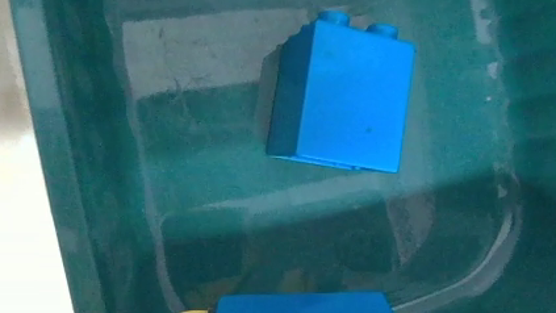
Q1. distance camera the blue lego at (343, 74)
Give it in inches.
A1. Somewhere near 5.7 inches.

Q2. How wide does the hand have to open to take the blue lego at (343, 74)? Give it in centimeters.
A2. Approximately 4.1 centimeters.

